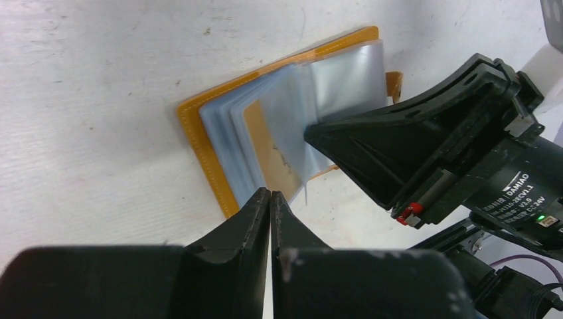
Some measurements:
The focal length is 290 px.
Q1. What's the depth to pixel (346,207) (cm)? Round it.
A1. Around 30 centimetres.

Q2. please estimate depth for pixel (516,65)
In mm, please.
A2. Around 350 millimetres.

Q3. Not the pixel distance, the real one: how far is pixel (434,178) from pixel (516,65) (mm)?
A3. Around 304 millimetres.

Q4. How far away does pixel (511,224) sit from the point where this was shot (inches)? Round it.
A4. Around 7 inches.

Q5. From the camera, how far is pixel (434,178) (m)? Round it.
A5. Around 0.16 metres.

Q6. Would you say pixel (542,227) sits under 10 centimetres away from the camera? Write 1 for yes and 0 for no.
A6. 0

